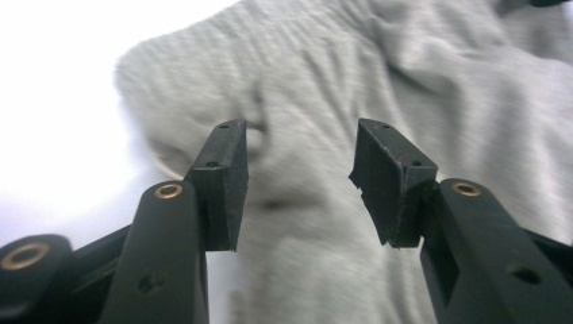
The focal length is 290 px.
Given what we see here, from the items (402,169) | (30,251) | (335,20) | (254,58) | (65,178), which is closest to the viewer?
(30,251)

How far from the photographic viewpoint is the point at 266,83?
0.592ft

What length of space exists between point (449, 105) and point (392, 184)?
0.479 ft

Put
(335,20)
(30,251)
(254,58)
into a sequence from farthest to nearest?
(335,20)
(254,58)
(30,251)

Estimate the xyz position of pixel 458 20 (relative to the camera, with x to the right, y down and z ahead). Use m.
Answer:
(0.134, -0.111, 0.227)

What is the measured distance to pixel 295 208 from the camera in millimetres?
160

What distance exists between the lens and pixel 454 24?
0.742ft

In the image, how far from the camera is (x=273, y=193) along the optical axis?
16.1 centimetres

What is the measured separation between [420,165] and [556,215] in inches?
6.76

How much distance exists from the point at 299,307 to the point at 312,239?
3.3cm

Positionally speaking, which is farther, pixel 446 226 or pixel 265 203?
pixel 265 203

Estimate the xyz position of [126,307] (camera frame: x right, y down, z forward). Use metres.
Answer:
(-0.026, 0.023, 0.046)

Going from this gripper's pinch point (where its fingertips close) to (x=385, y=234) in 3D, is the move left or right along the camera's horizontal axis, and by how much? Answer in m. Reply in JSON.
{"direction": "right", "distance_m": 0.026}

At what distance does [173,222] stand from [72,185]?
0.117 meters

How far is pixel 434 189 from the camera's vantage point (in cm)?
8.0

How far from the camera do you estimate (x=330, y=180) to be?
166 mm

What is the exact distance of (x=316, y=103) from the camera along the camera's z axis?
183mm

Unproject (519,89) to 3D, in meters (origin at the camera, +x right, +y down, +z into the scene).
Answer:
(0.171, -0.054, 0.214)

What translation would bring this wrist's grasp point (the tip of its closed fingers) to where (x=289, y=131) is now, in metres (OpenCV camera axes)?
(-0.003, -0.013, 0.064)

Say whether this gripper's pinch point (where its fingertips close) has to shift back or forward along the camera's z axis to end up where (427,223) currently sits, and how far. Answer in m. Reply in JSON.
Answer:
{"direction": "back", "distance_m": 0.028}

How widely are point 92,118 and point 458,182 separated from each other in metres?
0.176

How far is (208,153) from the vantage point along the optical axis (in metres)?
0.087

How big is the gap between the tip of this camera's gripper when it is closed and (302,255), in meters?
0.068

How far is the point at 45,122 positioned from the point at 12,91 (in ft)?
0.081

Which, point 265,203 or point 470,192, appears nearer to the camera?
point 470,192

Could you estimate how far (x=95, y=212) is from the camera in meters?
0.145

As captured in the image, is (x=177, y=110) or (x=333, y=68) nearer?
(x=177, y=110)
